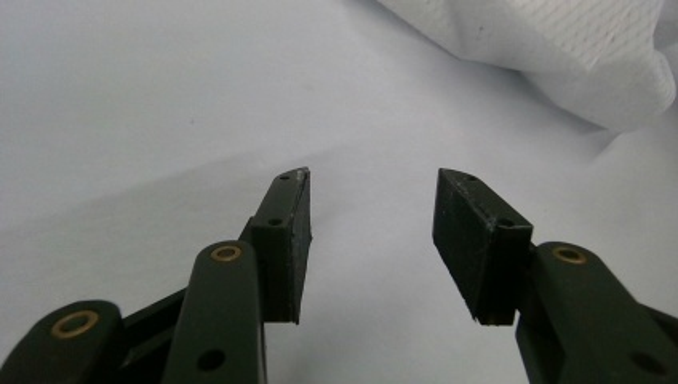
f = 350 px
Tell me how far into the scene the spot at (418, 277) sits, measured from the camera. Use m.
0.151m
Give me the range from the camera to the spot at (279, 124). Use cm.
15.4cm
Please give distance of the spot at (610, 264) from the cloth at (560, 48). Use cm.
13.1cm
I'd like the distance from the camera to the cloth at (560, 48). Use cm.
19.7cm
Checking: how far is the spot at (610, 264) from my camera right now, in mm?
205mm
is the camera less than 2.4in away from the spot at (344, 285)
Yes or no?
no
